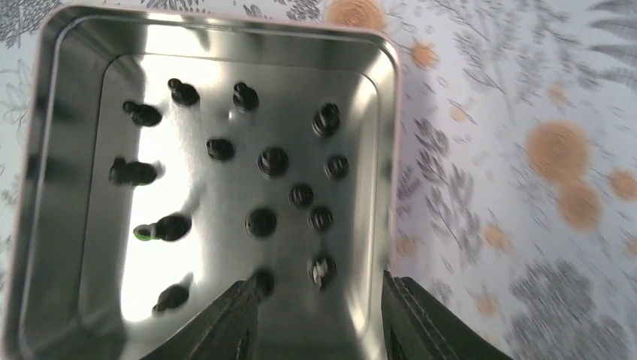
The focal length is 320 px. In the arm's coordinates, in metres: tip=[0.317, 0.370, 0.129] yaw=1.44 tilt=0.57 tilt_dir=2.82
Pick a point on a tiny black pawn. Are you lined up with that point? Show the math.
Tiny black pawn: pixel (184, 94)
Going straight down, the gripper lands at: (308, 255)
Error right in the picture ≈ -0.077 m
Error up in the picture ≈ 0.100 m
Picture right, in the arm's axes = (cos(yaw), sin(yaw)) = (cos(1.44), sin(1.44)) = (0.130, 0.991)
Picture up, in the arm's axes = (-sin(yaw), cos(yaw)) = (-0.991, 0.130)
Move = error right · picture right + error up · picture up = -0.077 · (0.130, 0.991) + 0.100 · (-0.991, 0.130) = (-0.109, -0.063) m
New position = tip + move = (0.317, 0.370) + (-0.109, -0.063) = (0.208, 0.307) m
Distance to move = √((-0.109)² + (-0.063)²) = 0.126 m
Lined up (within 0.02 m)? 0.126 ≥ 0.02, so no
